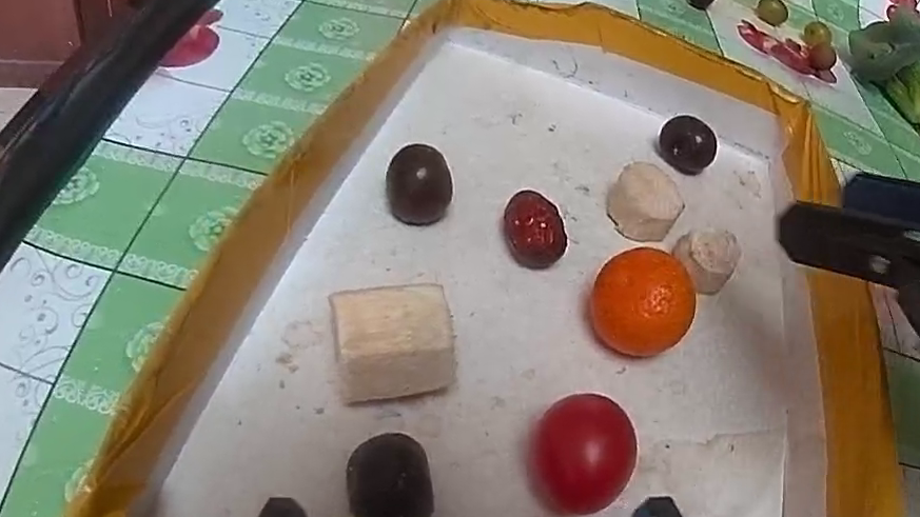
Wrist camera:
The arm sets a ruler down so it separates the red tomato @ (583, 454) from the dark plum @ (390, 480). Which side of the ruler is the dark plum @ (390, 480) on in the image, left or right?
Left.
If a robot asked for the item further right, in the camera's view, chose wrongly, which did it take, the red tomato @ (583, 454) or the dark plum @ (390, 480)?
The dark plum.
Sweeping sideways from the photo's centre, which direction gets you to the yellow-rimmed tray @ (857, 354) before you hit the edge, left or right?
Right.
